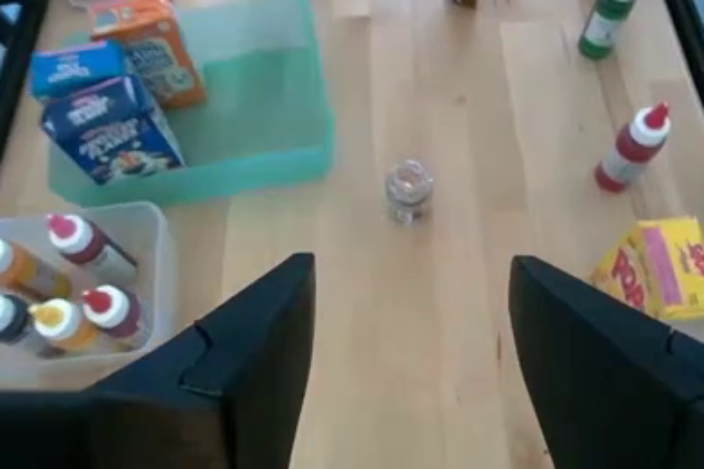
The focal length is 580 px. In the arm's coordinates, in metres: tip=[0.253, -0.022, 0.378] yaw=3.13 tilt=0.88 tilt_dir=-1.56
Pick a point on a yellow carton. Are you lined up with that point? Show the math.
Yellow carton: at (658, 274)
Spot straight below the gripper: (390, 458)
Gap right in the picture ≈ 0.178 m
Gap up in the picture ≈ 0.099 m
Picture right, in the arm's axes = (cos(yaw), sin(yaw)) = (cos(3.13), sin(3.13)) = (-1.000, 0.012)
Picture up, in the arm's axes = (-sin(yaw), cos(yaw)) = (-0.012, -1.000)
Move = gap right × picture right + gap up × picture up = 0.178 × (-1.000, 0.012) + 0.099 × (-0.012, -1.000) = (-0.179, -0.097) m
Target = tip + move = (0.253, -0.022) + (-0.179, -0.097) = (0.074, -0.119) m
Length of the move = √((-0.179)² + (-0.097)²) = 0.204 m
Lined up (within 0.02 m)? 0.204 ≥ 0.02, so no
